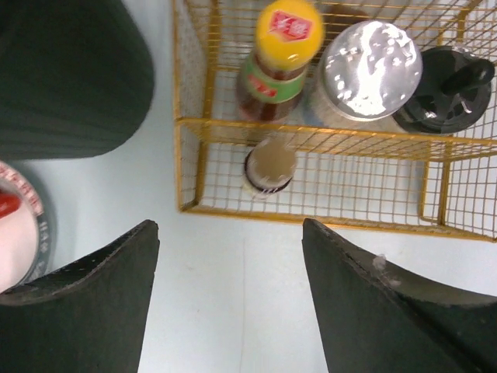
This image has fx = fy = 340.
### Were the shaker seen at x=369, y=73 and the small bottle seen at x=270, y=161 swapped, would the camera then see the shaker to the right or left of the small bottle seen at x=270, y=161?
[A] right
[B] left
B

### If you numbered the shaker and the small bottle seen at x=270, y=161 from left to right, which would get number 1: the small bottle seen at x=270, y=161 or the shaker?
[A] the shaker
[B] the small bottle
B

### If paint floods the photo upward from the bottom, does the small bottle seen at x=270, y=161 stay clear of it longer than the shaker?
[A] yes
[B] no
B

